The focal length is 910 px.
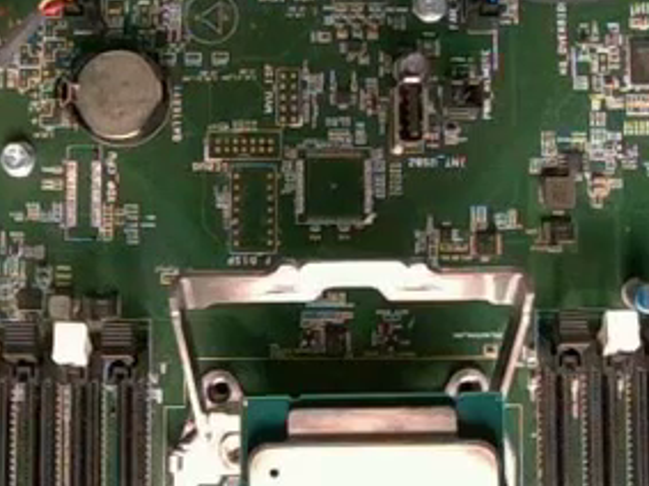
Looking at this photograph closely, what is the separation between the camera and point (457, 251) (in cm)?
20.7

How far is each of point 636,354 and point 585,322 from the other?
1.6 cm

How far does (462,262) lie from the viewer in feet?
0.68

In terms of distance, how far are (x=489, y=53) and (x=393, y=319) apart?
0.07 meters

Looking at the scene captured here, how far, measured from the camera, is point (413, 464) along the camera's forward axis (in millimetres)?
153

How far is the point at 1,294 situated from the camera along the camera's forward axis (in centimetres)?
20.7

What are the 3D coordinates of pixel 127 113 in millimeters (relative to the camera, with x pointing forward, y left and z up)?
(201, 44, 29)

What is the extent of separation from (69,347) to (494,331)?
0.09m

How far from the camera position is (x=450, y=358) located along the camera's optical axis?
8.15 inches

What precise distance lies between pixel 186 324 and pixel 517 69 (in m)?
0.09

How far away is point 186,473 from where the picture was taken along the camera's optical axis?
0.666 ft

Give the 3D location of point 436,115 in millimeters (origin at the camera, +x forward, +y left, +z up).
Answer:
(207, -26, 29)

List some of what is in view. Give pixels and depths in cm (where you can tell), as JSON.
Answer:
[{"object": "cpu cover", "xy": [349, 283]}, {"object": "green motherboard", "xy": [505, 95], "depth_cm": 20.8}]

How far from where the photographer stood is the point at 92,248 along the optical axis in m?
0.21

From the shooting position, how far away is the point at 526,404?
0.680ft
